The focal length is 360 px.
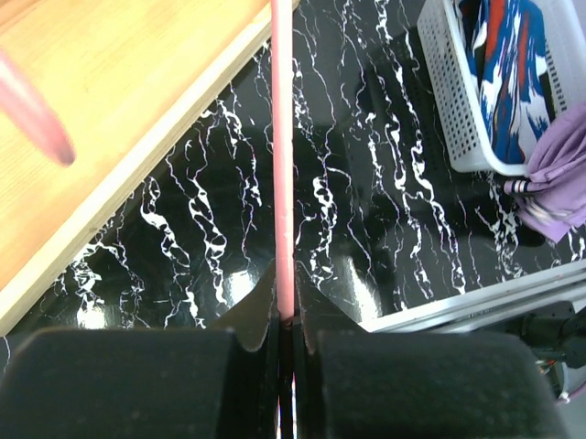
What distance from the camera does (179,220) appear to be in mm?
424

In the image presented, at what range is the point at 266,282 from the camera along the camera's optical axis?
4.53 inches

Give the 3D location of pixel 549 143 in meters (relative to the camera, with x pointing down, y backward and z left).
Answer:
(-0.108, -0.478, -0.346)

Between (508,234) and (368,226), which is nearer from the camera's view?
(368,226)

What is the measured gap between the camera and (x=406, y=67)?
0.582 meters

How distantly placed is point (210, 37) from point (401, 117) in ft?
1.000

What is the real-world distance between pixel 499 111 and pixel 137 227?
522 millimetres

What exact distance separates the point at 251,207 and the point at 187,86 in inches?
6.89

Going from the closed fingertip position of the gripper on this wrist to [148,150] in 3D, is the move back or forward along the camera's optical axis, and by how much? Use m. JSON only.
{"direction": "forward", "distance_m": 0.231}

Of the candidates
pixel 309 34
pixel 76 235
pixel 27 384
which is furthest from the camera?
pixel 309 34

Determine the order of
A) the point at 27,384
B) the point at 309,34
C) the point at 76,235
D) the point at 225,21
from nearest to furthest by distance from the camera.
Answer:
the point at 27,384
the point at 76,235
the point at 225,21
the point at 309,34

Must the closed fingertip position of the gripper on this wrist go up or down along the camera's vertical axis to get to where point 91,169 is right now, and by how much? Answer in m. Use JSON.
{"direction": "up", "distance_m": 0.080}

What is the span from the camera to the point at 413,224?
52.5 centimetres

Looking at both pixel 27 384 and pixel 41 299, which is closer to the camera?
pixel 27 384

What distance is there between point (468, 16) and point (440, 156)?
0.197 meters

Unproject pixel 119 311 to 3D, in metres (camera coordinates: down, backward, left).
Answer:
(0.096, -0.386, 0.190)

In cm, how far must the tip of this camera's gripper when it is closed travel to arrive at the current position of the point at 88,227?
29.6

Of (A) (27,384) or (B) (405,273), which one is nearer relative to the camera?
(A) (27,384)

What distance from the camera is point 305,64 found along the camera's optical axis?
1.716 ft

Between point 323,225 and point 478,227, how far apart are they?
0.868 feet

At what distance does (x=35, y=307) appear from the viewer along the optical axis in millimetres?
363

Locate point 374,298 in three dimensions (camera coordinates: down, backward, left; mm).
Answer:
(102, -482, -108)

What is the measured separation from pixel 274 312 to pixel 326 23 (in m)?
0.571

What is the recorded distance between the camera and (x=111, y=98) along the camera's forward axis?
0.423m

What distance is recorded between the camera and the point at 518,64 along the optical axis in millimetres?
558

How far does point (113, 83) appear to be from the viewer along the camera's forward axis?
1.400ft

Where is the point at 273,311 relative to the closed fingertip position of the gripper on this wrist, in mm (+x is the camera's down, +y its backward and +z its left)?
(3, 58, 3)
